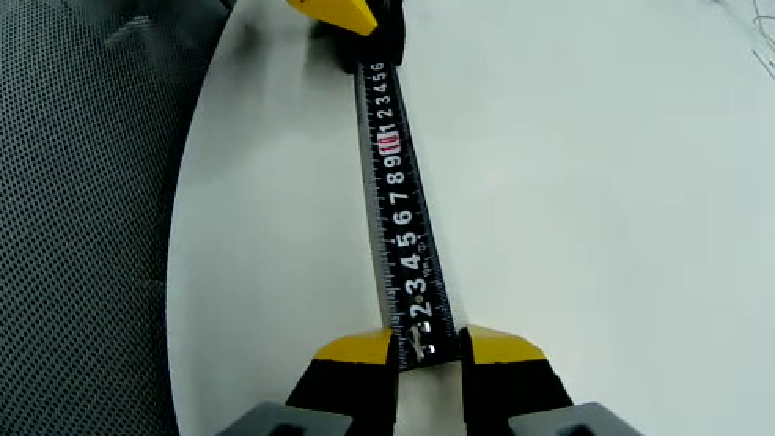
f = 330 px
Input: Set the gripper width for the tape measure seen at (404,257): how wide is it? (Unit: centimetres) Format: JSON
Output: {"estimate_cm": 2.5}
